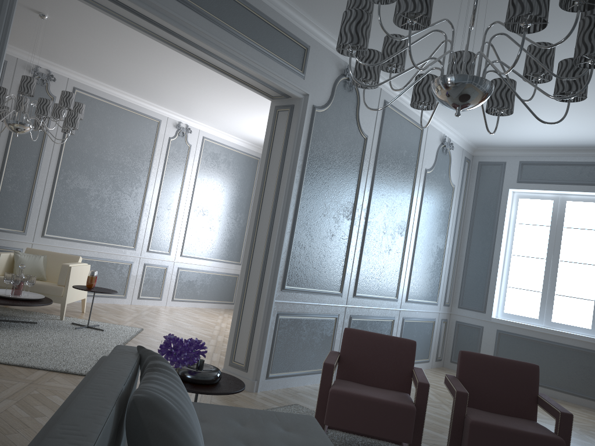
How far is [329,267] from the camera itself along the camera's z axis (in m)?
4.30

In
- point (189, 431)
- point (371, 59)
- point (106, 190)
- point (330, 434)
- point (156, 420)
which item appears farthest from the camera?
point (106, 190)

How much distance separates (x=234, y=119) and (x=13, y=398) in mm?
4972

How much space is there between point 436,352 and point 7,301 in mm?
4564

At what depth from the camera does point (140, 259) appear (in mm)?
7107

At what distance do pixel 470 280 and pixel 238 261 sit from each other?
384cm

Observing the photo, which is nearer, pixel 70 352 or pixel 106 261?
pixel 70 352

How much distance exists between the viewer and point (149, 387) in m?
1.07

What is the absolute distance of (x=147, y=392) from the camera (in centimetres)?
102

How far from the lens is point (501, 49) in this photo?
12.3 feet

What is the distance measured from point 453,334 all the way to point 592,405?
1.59 meters

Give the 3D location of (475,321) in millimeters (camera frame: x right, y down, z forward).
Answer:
(2127, 1284, 6154)

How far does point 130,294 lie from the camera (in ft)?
23.1

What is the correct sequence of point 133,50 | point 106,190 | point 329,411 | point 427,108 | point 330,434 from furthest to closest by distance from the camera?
1. point 106,190
2. point 133,50
3. point 330,434
4. point 329,411
5. point 427,108

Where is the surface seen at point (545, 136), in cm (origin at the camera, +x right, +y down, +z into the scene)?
(267, -84, 554)

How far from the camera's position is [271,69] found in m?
3.58

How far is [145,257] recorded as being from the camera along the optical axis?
7162 millimetres

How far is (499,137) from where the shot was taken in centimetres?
586

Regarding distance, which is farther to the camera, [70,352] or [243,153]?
[243,153]

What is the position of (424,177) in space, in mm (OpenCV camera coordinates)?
(1360, -392, 5520)

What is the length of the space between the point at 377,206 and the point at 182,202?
12.1ft

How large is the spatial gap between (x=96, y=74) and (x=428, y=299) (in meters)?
4.68

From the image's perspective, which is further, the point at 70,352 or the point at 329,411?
the point at 70,352
